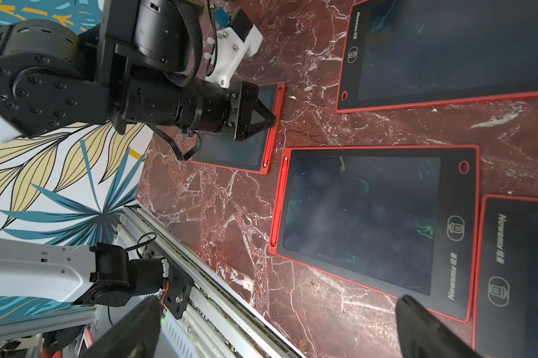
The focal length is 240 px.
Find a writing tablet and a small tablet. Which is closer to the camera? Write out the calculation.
Writing tablet: pixel (247, 155), depth ~ 40.2 cm
Small tablet: pixel (374, 217), depth ~ 25.7 cm
Comparison: 25.7 < 40.2
Answer: small tablet
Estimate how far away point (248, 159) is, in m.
0.400
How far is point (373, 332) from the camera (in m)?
0.241
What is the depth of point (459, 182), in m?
0.217
